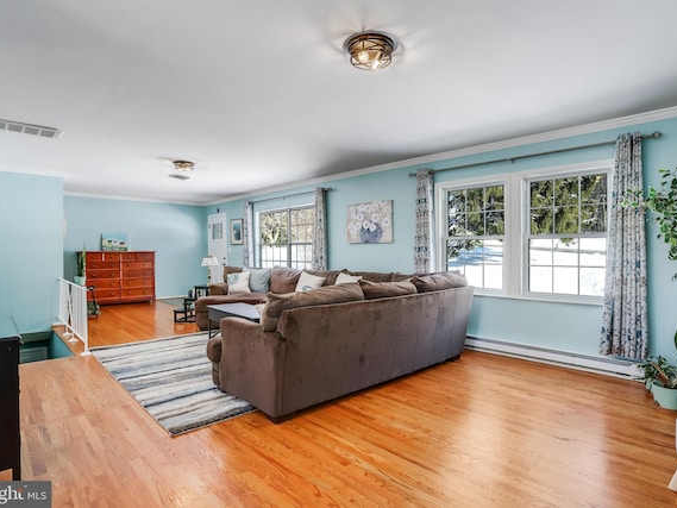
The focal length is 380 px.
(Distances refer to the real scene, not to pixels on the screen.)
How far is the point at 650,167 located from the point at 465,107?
180 centimetres

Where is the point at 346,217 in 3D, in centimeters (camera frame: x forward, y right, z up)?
(622, 14, 60)

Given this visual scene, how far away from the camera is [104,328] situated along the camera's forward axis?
6.04 metres

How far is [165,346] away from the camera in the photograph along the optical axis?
488 cm

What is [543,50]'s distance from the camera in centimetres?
237

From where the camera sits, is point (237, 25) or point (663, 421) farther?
point (663, 421)

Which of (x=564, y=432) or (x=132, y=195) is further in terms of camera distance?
(x=132, y=195)

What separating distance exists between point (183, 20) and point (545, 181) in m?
3.78

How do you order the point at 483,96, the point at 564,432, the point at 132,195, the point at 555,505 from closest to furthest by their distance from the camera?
the point at 555,505
the point at 564,432
the point at 483,96
the point at 132,195

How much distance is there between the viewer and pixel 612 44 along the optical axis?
2.28 meters

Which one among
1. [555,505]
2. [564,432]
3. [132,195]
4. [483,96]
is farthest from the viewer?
[132,195]

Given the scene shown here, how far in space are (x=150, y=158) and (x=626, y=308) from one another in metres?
5.76

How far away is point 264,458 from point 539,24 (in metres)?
2.93

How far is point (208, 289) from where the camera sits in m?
6.73

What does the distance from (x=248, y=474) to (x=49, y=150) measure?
467 cm

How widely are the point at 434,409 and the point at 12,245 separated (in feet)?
20.1

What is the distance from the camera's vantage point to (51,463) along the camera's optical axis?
227cm

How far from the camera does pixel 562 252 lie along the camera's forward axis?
13.4ft

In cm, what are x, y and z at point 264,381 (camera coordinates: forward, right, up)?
(277, -53, -91)

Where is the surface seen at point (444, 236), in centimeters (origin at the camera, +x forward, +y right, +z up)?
(505, 140, 24)

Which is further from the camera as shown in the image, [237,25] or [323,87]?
[323,87]

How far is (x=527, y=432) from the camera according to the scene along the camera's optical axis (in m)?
2.56

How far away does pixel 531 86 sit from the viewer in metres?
2.90
